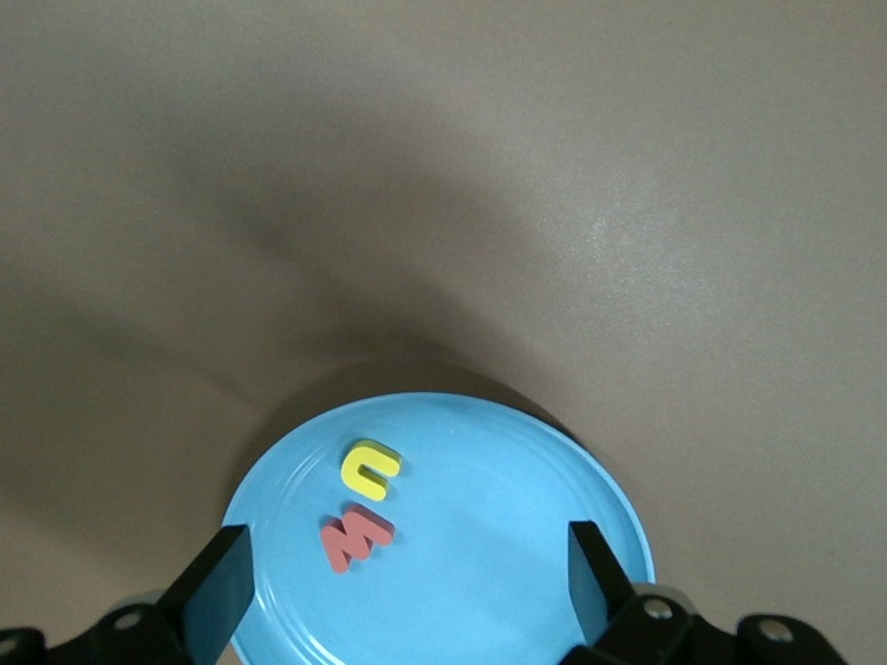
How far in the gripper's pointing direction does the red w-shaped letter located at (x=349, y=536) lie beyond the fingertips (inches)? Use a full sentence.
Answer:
The gripper's remaining advance to be level with the red w-shaped letter located at (x=349, y=536) is 3.2 inches.
